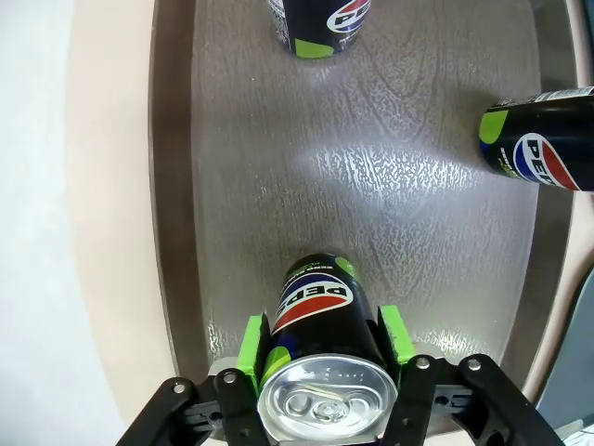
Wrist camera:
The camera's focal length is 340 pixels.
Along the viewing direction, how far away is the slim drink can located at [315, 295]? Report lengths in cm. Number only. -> 14.5
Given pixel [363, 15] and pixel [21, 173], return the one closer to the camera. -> pixel [363, 15]
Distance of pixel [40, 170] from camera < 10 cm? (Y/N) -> N
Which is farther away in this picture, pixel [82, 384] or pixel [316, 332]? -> pixel [82, 384]
